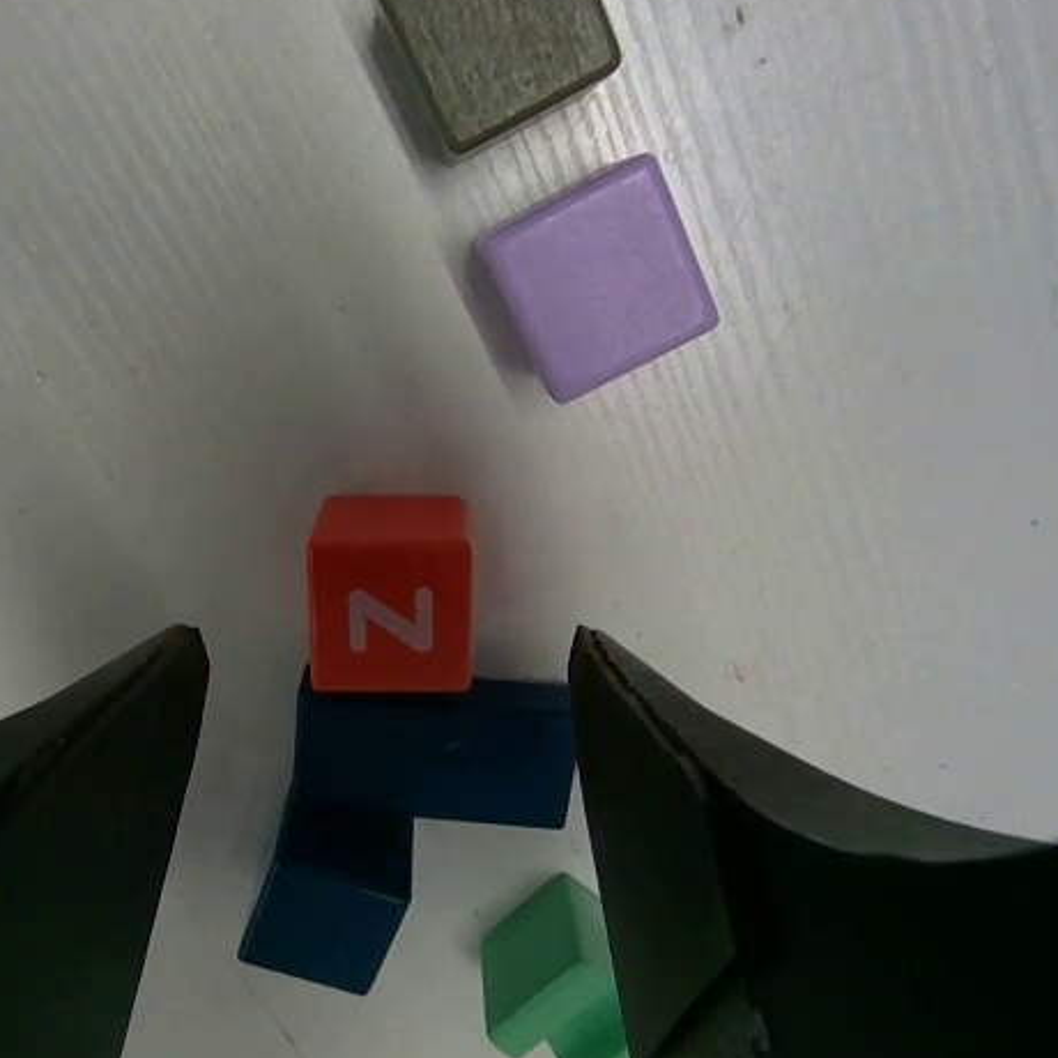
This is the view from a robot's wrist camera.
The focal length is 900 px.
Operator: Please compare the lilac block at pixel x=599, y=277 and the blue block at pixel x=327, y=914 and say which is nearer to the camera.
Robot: That's the lilac block.
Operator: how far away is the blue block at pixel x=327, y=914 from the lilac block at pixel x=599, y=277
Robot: The distance is about 13.4 centimetres.
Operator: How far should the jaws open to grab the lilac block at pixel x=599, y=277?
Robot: It's about 2.9 centimetres across.
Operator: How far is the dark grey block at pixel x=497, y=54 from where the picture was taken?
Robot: It's 13.2 centimetres away.
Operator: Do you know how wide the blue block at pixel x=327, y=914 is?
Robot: I'd put it at 2.9 centimetres.
